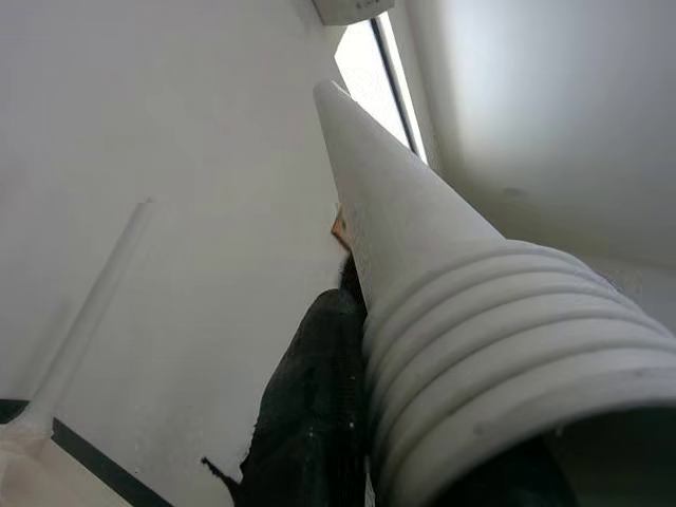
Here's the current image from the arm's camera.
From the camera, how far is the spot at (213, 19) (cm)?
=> 95
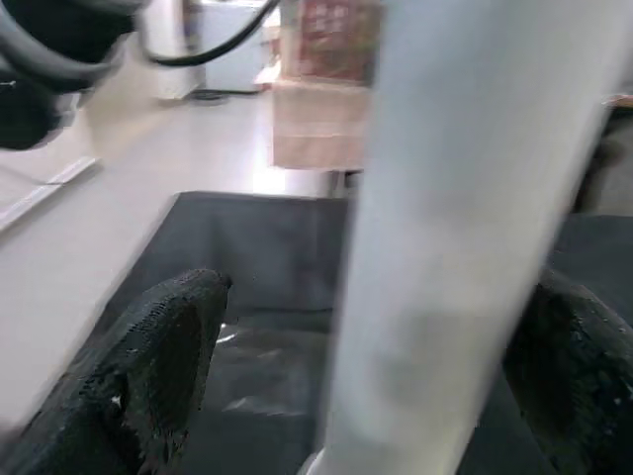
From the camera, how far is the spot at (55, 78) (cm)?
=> 22
